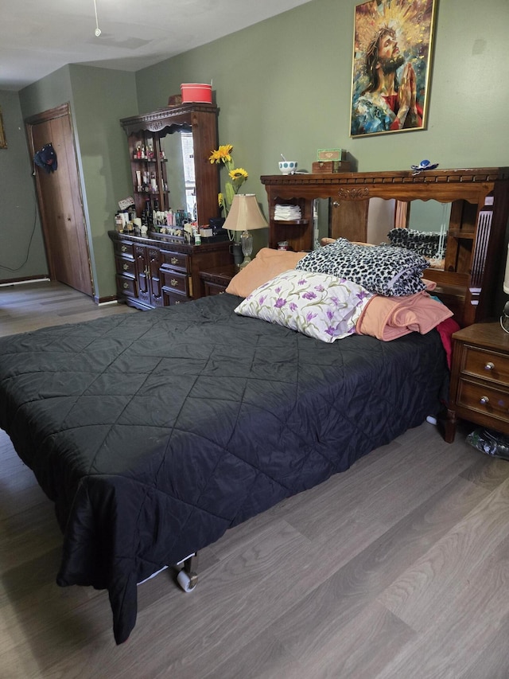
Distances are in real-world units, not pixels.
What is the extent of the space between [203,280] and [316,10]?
2.04 metres

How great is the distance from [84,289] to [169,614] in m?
4.69

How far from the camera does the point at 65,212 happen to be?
5.56m

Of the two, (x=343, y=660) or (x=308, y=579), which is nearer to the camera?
(x=343, y=660)

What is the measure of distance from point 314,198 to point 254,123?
3.51 feet

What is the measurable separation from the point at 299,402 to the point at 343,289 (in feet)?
2.67

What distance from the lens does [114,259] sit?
524cm

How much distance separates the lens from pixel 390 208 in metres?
2.77

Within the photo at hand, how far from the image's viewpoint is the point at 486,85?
236 centimetres

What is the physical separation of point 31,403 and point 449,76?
260 centimetres

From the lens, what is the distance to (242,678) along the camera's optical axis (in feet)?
4.38

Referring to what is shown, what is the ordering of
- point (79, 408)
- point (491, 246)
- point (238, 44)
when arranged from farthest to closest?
point (238, 44), point (491, 246), point (79, 408)

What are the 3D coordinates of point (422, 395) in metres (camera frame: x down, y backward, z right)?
(0.28, -2.32, 0.84)

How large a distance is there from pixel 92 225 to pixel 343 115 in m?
3.05

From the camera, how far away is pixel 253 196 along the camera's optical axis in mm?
3539

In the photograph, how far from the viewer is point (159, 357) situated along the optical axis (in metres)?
2.06

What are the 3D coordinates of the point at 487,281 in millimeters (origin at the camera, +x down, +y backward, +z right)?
(-303, -2430, 1213)

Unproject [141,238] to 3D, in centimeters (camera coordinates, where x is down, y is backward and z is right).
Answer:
(-98, -452, -110)

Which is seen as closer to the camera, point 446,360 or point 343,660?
point 343,660

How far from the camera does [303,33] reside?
3.18 metres

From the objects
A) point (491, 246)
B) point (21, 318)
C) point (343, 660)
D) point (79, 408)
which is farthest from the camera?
point (21, 318)

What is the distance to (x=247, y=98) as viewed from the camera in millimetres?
3713

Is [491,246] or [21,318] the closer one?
[491,246]
